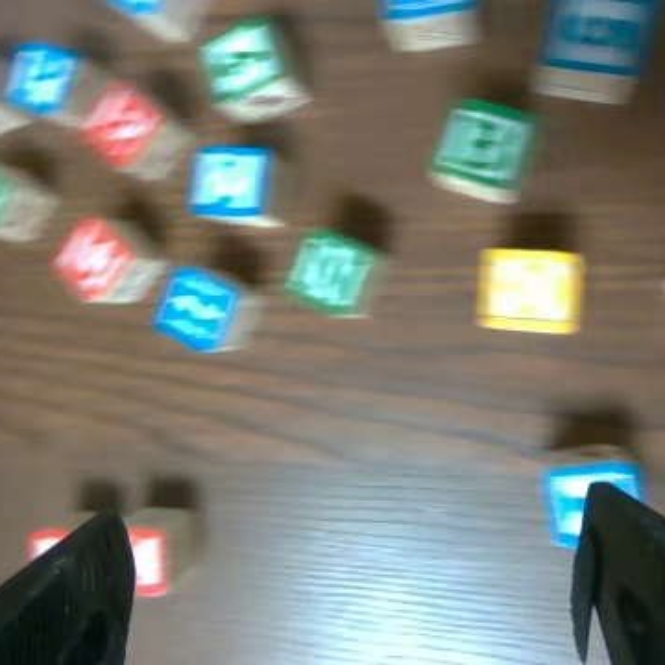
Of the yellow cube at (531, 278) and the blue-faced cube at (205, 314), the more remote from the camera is the blue-faced cube.
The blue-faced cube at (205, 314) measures 43 mm across.
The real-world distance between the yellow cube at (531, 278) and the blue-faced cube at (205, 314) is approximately 136 mm.
